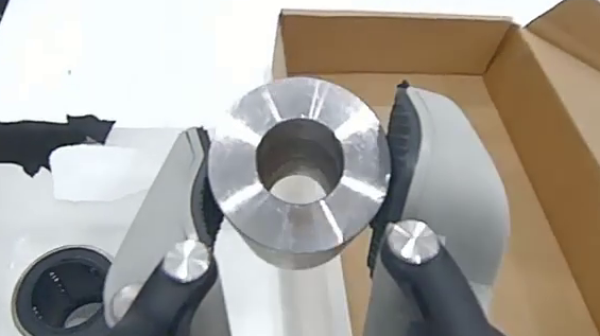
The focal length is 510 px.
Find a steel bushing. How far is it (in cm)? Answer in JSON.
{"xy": [292, 229], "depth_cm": 10.7}
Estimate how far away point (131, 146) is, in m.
0.28
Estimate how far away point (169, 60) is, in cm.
44.5
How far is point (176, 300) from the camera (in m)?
0.08
